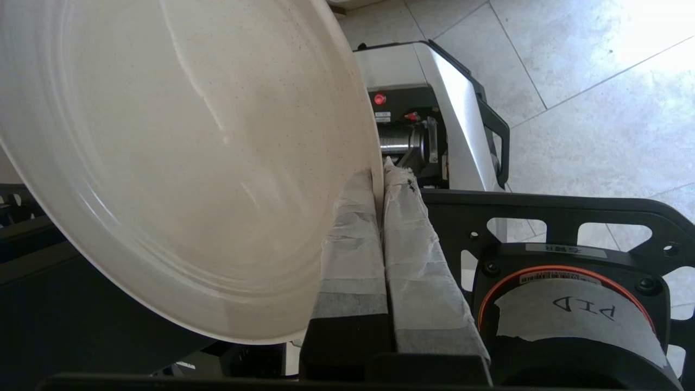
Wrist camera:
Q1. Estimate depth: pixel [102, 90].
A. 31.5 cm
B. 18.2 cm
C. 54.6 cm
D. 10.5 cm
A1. B. 18.2 cm

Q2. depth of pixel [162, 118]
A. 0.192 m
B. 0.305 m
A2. A. 0.192 m

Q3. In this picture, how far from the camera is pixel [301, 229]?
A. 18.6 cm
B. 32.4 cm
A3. A. 18.6 cm

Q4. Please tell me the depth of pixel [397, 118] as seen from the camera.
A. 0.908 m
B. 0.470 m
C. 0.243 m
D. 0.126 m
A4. A. 0.908 m

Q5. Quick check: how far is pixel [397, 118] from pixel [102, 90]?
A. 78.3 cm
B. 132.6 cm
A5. A. 78.3 cm

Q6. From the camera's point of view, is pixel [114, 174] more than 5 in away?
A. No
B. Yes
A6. B. Yes

